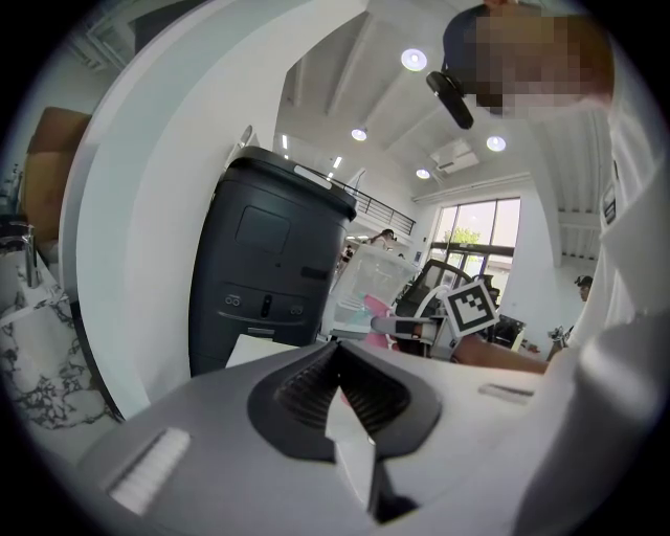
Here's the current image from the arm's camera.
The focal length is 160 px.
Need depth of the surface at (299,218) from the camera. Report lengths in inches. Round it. 20 inches.
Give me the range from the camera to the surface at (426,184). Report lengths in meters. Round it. 5.66 meters.
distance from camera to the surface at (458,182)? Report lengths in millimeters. 4233 millimeters.
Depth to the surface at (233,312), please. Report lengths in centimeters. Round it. 46 centimeters.
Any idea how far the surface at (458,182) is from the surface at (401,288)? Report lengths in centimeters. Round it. 581 centimeters.
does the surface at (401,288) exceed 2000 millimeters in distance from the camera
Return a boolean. False
